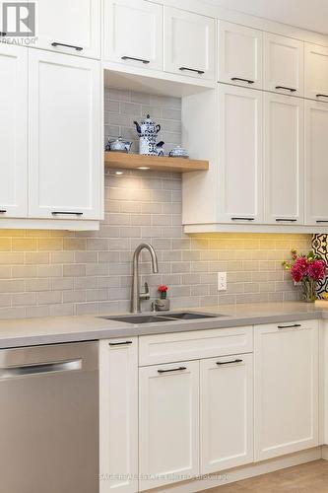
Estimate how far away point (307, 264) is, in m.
4.680
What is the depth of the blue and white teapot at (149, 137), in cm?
391.2
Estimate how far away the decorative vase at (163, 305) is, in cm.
403.5
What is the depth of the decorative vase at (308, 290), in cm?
472.7
